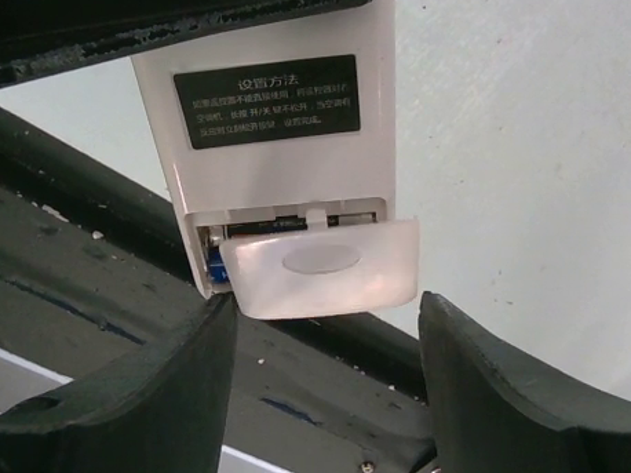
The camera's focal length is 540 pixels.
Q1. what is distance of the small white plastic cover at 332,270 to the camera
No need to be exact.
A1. 0.13 meters

